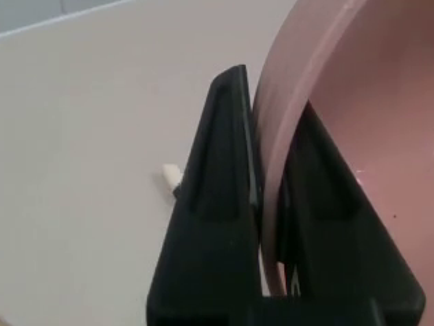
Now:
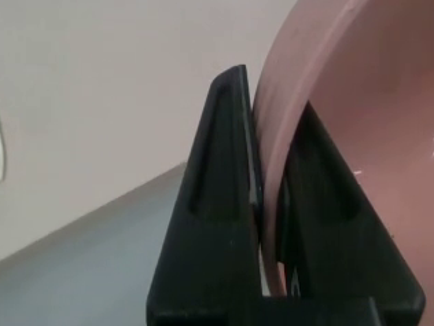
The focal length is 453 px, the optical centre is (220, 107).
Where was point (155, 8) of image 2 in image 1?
hidden
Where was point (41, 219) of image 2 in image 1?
out of view
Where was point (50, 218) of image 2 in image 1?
out of view
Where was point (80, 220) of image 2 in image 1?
out of view
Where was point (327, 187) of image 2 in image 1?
on the gripper
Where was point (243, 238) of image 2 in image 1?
on the gripper
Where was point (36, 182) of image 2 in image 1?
out of view
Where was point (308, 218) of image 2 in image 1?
on the gripper
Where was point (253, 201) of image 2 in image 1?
on the gripper
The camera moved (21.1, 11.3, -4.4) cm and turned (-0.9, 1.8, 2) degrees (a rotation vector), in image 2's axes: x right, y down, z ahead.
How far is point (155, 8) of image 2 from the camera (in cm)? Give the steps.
Same point in image 1: hidden, so can't triangulate
Depth: about 58.6 cm
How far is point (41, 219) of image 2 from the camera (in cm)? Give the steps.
Same point in image 1: out of view, so can't triangulate
Depth: about 33.9 cm
